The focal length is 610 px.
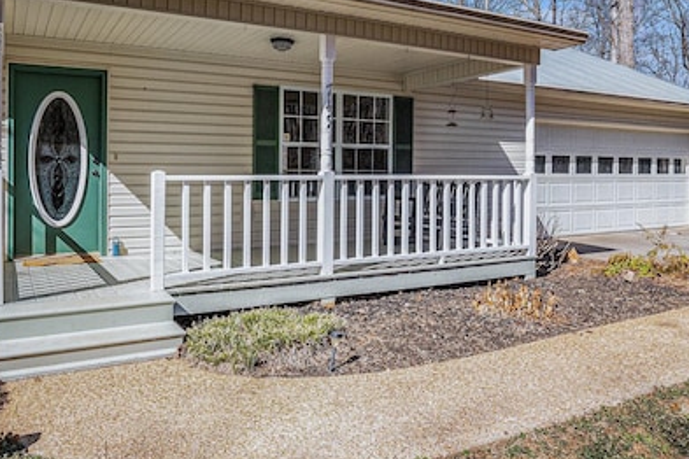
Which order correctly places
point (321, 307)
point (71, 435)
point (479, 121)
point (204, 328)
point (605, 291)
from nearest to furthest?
1. point (71, 435)
2. point (204, 328)
3. point (321, 307)
4. point (605, 291)
5. point (479, 121)

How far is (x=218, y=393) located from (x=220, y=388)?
92mm

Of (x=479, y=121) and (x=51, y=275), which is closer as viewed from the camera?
(x=51, y=275)

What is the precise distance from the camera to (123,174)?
6580 millimetres

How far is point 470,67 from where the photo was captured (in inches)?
290

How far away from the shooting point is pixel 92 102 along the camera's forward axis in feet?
21.0

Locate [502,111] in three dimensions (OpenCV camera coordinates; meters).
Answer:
(2.51, -1.90, 9.79)

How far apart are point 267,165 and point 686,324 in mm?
4610

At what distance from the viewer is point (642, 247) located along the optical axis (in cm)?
997

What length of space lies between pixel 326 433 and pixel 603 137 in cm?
978

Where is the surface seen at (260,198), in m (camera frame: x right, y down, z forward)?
(-1.01, -0.37, 7.32)

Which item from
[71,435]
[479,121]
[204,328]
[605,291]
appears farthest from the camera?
[479,121]

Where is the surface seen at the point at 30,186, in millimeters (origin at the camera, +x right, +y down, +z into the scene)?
(-3197, -440, 6128)

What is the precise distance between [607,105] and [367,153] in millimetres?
5405

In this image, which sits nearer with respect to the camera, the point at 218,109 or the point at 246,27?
the point at 246,27

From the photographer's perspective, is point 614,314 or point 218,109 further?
point 218,109

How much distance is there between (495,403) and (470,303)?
7.90ft

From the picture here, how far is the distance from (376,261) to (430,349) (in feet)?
4.58

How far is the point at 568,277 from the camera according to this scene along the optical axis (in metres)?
7.46

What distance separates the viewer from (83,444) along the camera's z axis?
3.09 meters

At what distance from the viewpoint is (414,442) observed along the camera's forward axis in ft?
10.5

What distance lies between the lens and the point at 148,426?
332 centimetres

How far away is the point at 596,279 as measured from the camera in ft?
24.2
